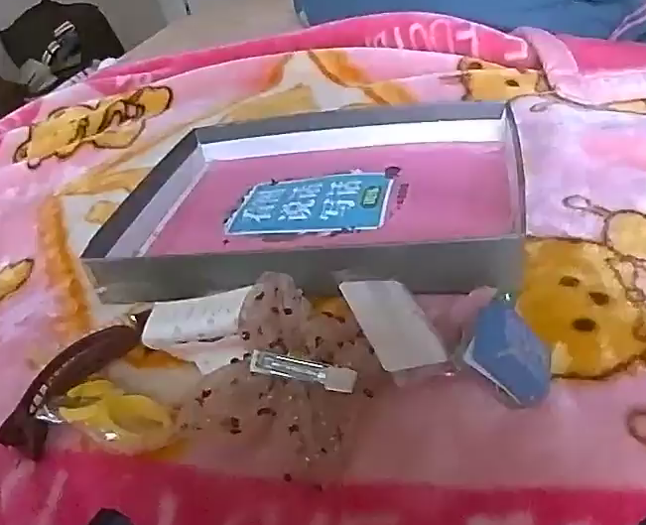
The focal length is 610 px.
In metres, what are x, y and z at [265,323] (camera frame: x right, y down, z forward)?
(-0.027, 0.028, 0.289)

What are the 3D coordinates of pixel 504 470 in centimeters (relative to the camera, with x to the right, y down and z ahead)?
(7.9, 9.0, 24.6)

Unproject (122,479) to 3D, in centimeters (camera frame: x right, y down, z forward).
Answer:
(-10.5, 10.7, 28.6)

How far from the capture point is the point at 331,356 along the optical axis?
28.0cm

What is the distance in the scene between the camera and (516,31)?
26.22 inches

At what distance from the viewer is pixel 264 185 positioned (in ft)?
1.747

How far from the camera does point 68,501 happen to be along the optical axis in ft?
0.916

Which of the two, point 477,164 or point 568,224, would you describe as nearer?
point 568,224

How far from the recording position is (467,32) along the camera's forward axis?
678mm

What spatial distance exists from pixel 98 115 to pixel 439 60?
45.4 centimetres

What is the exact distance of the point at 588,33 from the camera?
2.244 feet

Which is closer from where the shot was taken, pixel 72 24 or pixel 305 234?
pixel 305 234

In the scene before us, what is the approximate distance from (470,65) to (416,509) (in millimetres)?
565

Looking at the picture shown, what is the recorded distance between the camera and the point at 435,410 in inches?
11.17

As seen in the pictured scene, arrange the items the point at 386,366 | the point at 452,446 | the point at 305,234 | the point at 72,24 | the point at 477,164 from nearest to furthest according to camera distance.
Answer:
the point at 452,446 → the point at 386,366 → the point at 305,234 → the point at 477,164 → the point at 72,24

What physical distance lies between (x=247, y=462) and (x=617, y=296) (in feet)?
0.750

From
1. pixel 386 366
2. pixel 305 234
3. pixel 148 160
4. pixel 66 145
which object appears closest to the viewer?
pixel 386 366

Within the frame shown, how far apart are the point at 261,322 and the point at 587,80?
0.477 m

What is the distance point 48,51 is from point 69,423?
224.1 centimetres

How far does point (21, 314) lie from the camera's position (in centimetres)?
44.3

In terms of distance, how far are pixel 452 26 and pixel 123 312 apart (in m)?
0.509

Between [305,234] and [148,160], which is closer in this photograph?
[305,234]

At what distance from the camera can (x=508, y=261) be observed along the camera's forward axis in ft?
1.130
